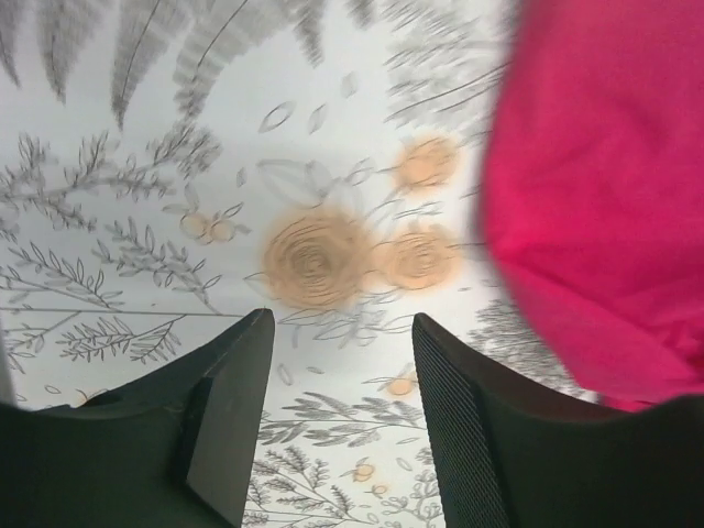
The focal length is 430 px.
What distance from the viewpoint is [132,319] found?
0.173 metres

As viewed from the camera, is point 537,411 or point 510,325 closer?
point 537,411

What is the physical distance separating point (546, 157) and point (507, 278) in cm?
4.8

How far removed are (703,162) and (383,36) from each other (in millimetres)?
133

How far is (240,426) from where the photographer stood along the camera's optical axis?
4.24 inches

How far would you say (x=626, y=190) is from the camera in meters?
0.167

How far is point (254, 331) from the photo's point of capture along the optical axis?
0.123m

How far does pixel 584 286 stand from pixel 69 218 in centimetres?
19.7

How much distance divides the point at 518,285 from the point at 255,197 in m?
0.107

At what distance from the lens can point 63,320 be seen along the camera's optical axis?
170mm

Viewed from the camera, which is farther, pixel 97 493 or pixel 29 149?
pixel 29 149

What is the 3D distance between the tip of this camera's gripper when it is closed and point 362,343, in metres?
0.046

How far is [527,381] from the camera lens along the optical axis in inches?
3.40

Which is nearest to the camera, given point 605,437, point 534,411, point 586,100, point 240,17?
point 605,437

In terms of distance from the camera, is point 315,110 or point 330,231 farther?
point 330,231

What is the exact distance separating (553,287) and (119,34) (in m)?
0.172

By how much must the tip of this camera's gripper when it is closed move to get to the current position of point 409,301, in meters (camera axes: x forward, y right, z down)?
(0.035, 0.030, -0.004)

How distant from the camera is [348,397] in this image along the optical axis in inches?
8.11

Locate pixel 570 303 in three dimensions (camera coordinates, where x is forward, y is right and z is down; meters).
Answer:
(0.167, 0.088, 0.014)

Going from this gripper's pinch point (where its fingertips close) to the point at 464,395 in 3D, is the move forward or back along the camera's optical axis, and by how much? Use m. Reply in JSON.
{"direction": "back", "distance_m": 0.066}

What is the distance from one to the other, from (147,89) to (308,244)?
0.075 meters

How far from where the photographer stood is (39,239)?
0.154 m

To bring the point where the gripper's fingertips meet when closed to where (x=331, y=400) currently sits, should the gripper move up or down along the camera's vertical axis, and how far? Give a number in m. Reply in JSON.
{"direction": "down", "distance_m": 0.045}

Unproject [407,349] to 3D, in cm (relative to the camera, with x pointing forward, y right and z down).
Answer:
(19.7, 2.9, 3.7)

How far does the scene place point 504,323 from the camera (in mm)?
197

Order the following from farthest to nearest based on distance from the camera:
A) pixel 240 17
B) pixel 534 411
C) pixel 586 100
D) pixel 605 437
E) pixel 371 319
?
pixel 371 319 → pixel 586 100 → pixel 240 17 → pixel 534 411 → pixel 605 437

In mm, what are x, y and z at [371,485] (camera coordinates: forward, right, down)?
(238, 16, 121)
